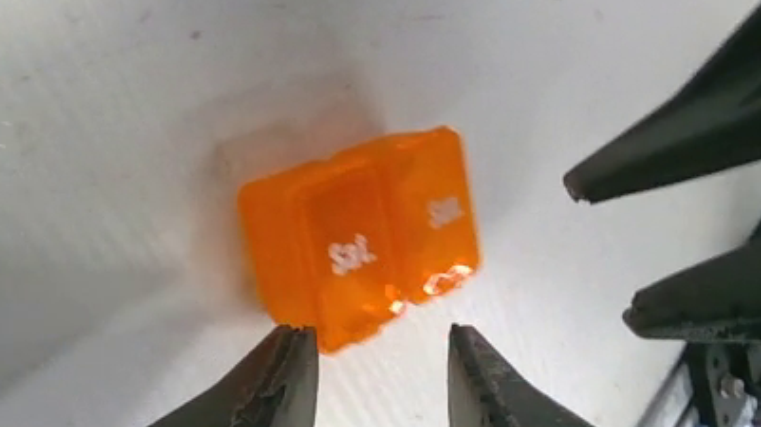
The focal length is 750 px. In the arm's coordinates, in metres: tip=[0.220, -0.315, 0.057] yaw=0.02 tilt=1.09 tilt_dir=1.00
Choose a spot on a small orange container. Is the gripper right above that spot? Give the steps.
Small orange container: pixel (359, 234)
Spot straight below the gripper: (325, 331)
Error right in the picture ≈ 0.009 m
Error up in the picture ≈ 0.021 m
Picture right, in the arm's axes = (cos(yaw), sin(yaw)) = (cos(0.02), sin(0.02)) = (1.000, 0.020)
Picture up, in the arm's axes = (-sin(yaw), cos(yaw)) = (-0.020, 1.000)
Move = error right * picture right + error up * picture up = 0.009 * (1.000, 0.020) + 0.021 * (-0.020, 1.000) = (0.009, 0.021) m
New position = tip + move = (0.220, -0.315) + (0.009, 0.021) = (0.229, -0.294) m
Length of the move = sqrt(0.009^2 + 0.021^2) = 0.023 m
Lined up (within 0.02 m)? 0.023 >= 0.02, so no
